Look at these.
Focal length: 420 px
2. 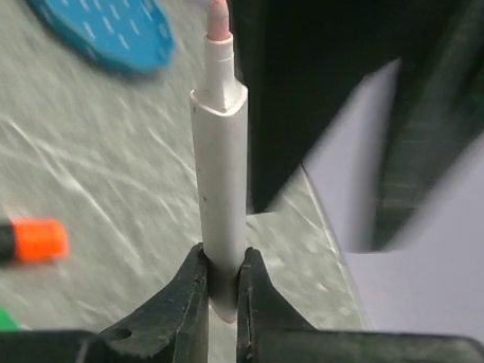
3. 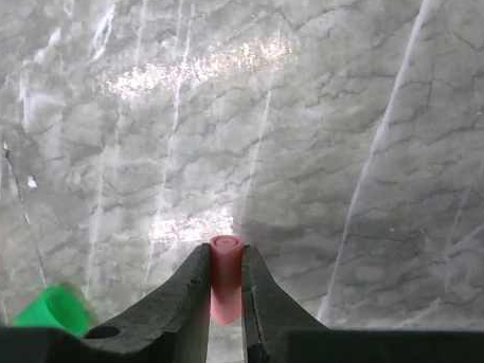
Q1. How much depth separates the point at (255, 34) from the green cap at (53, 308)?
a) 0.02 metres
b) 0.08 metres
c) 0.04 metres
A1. c)

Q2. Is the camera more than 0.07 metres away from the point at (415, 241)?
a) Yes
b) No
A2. a)

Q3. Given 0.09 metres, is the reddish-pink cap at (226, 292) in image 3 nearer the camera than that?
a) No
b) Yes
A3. a)

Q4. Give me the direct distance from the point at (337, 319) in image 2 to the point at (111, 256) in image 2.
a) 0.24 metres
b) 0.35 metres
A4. b)

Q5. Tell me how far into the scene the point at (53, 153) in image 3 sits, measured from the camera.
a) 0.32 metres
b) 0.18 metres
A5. b)

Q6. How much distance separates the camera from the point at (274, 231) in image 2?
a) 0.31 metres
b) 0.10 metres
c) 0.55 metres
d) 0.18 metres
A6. c)

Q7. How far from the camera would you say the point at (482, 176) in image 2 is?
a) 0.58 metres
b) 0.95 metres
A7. a)

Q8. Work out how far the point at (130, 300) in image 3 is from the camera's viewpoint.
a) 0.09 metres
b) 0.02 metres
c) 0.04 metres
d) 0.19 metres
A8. d)

